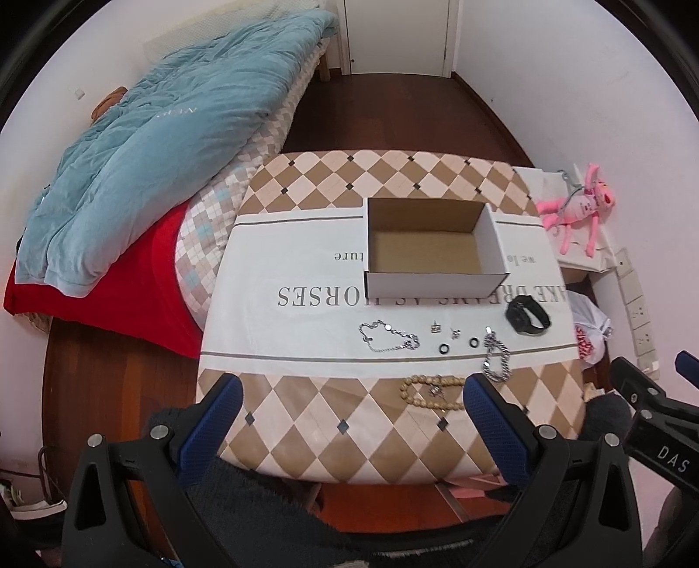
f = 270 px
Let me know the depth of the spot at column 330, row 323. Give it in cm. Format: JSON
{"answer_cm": 35.0}
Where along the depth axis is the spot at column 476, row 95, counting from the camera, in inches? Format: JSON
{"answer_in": 53.4}
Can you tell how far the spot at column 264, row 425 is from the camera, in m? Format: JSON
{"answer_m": 0.298}
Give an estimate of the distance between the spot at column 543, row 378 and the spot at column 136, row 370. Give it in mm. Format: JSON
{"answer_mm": 1241}
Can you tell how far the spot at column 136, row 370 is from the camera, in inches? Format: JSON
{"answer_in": 30.9}
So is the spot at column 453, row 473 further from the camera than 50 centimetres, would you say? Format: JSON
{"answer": false}
